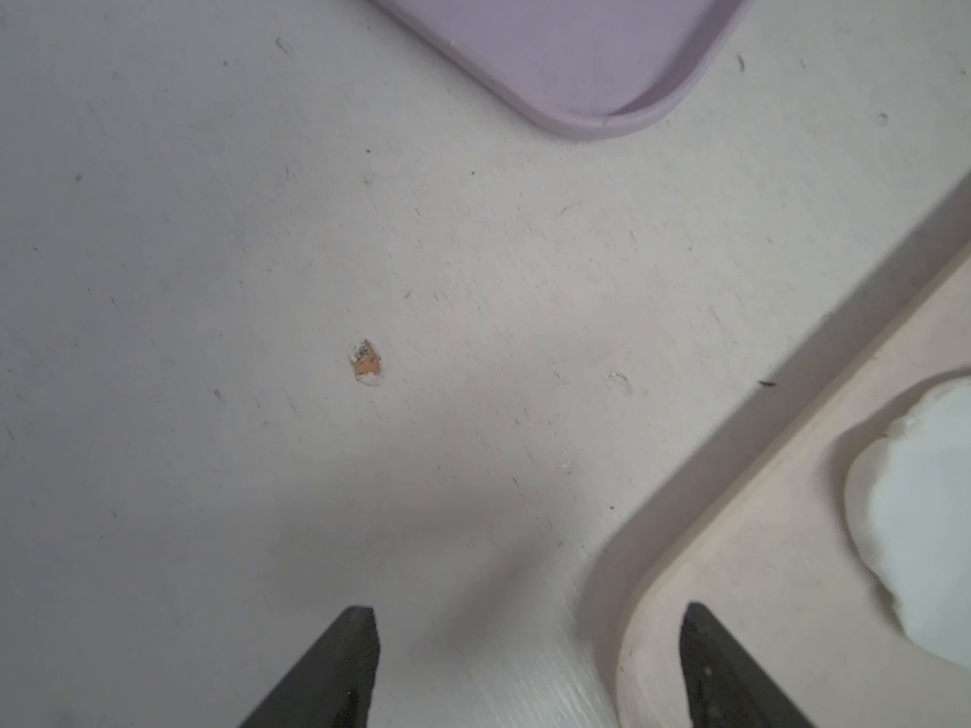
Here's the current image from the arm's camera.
Viewed through the wrist-mounted camera, the purple tray at pixel (552,8) is displaced vertically from the gripper's boresight by 4.3 in up.
Looking down the gripper's axis, the fingertips are behind the dough at pixel (951,521) by 1.2 in.
Measured left/right from the fingertips, the purple tray at pixel (552,8) sits 0.9 in right.
